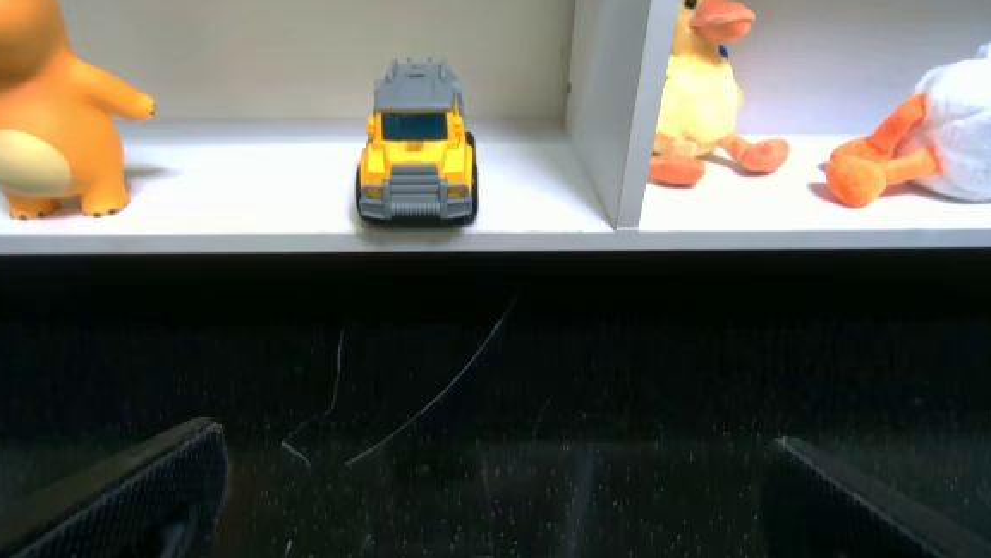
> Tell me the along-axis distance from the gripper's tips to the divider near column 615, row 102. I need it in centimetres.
Approx. 23.8 cm
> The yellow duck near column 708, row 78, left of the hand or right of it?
Right
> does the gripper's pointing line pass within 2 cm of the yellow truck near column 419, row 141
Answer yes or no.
No
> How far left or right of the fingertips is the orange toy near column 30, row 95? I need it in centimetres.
22.4 cm left
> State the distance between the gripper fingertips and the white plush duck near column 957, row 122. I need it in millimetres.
Approx. 356 mm
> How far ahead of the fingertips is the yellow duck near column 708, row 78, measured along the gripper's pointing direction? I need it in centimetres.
Approx. 29.9 cm
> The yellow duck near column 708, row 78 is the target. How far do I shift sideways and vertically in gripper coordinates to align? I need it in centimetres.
13.0 cm right, 4.1 cm up
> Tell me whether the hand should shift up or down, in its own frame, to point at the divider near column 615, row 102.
Up
